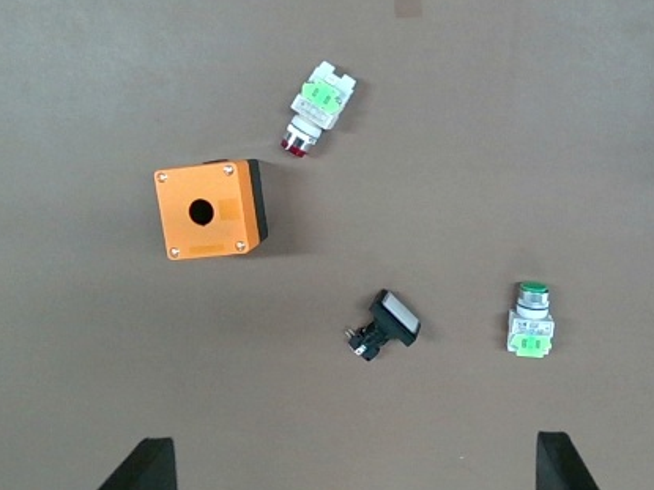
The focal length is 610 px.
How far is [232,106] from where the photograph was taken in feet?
1.848

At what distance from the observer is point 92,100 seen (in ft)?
1.919

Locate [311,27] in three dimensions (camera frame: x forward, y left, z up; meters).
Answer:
(0.537, 0.013, 0.193)

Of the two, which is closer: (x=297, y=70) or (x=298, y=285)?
(x=297, y=70)

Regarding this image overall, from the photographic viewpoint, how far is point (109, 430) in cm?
65.3

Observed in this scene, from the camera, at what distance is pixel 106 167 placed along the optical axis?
596 mm

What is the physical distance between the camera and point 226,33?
551mm

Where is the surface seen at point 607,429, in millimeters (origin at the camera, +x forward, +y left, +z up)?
(564, -268, -177)

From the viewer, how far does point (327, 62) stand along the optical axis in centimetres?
54.0

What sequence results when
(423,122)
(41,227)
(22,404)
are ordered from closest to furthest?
(423,122) < (41,227) < (22,404)

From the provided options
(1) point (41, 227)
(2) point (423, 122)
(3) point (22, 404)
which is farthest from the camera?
(3) point (22, 404)

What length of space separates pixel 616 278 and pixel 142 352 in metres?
0.460

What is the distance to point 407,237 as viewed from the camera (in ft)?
1.838

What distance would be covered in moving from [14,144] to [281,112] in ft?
0.845

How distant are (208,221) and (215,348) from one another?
0.153 m

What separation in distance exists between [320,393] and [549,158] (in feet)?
1.020

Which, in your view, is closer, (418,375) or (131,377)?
(418,375)

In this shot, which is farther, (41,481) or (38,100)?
(41,481)

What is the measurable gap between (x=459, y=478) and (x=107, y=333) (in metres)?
0.374

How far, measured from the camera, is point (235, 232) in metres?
0.514

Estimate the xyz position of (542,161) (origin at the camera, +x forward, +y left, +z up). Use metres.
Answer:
(0.525, -0.193, 0.075)

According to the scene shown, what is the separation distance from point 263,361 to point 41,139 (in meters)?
0.296

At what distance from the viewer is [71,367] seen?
645 mm
